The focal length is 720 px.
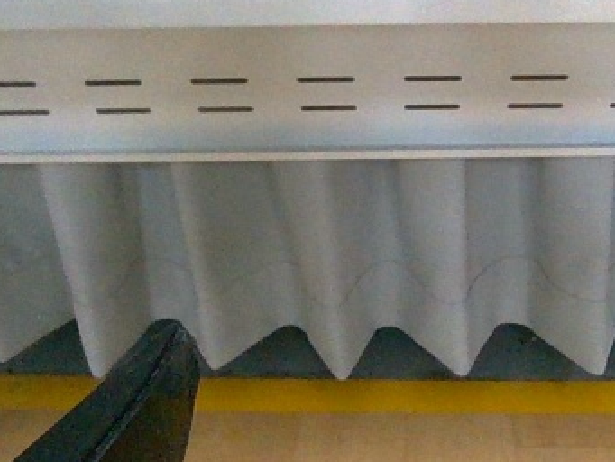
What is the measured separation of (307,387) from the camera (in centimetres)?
84.8

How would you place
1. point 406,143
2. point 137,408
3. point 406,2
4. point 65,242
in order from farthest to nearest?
point 65,242
point 406,143
point 406,2
point 137,408

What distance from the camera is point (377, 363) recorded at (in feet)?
2.816

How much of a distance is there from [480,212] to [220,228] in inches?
10.57

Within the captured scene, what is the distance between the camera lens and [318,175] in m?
0.704

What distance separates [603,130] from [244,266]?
39.5 centimetres

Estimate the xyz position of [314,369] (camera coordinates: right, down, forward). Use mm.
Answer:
(11, 162, 868)

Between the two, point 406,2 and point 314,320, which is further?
point 314,320

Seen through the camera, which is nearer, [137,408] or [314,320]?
[137,408]

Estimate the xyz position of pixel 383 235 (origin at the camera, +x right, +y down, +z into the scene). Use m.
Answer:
(0.082, 0.004, 0.766)

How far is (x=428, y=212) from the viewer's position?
0.715 metres

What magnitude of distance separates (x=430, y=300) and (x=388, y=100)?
0.832 ft

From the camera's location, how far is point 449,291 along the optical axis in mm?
731

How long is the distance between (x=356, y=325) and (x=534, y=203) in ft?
0.785

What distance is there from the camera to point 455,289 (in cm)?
73.0

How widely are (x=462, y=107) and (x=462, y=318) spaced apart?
25.7 centimetres

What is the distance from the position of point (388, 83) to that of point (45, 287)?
496 millimetres

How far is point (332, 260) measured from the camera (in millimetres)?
751

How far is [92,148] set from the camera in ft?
2.202

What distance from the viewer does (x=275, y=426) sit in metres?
0.811

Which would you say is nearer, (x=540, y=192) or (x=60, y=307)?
(x=540, y=192)

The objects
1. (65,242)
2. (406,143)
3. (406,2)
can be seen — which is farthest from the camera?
(65,242)

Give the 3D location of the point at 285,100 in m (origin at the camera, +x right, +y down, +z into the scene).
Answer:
(-0.017, -0.108, 0.592)
